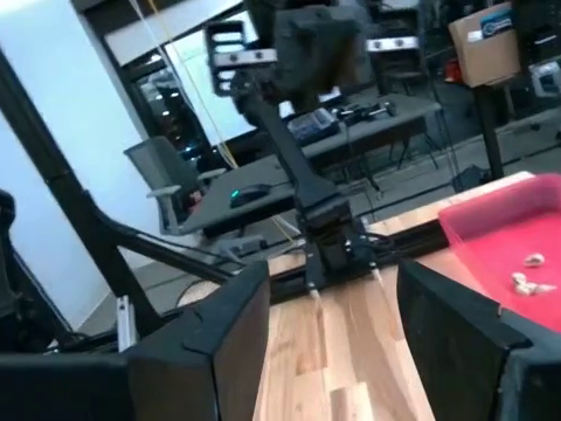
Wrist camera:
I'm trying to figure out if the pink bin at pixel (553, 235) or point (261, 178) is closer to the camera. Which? pink bin at pixel (553, 235)
